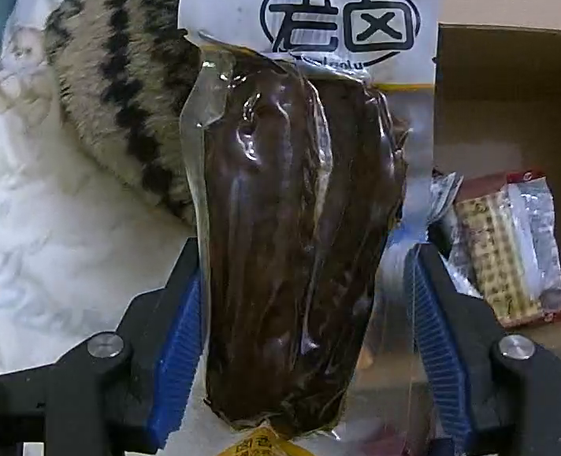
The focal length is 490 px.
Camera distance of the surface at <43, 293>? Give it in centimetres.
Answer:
approximately 31.8 centimetres
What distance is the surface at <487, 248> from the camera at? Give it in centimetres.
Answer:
approximately 27.4 centimetres
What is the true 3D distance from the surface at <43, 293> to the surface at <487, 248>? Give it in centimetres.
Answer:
approximately 29.7 centimetres
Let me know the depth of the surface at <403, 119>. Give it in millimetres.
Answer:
approximately 116 millimetres
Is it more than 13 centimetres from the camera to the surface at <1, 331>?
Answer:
yes
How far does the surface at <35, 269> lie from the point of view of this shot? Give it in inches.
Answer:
approximately 12.9 inches
